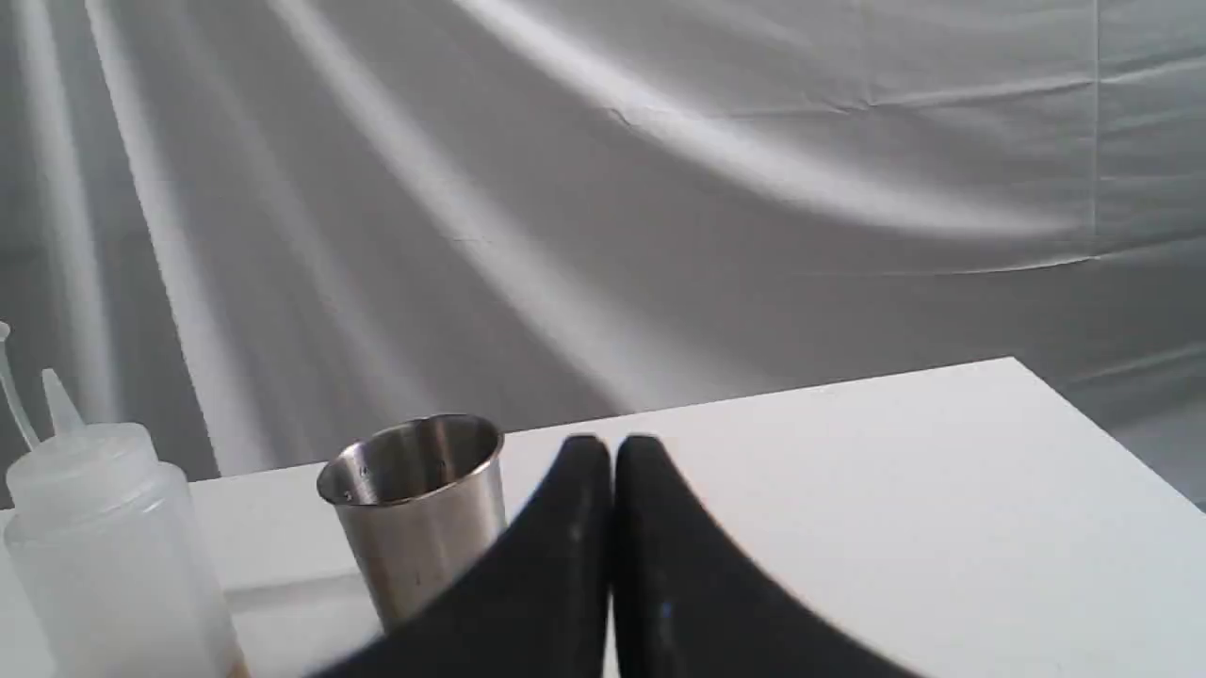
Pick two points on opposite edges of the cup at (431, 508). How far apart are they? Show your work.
Physical span ≈ 7.4 cm
Endpoints: (351, 547), (500, 475)
Span in the image = √((500 − 351)² + (547 − 475)²) = 165 px
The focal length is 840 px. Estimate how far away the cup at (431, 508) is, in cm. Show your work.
Distance = focal length × physical span / span in the image = 840 × 7.4 / 165 = 37.7 cm
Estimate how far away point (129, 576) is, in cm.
34.1
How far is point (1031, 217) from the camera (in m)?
1.17
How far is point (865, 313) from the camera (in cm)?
117.0
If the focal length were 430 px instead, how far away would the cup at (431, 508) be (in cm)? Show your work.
Distance = focal length × physical span / span in the image = 430 × 7.4 / 165 = 19.3 cm
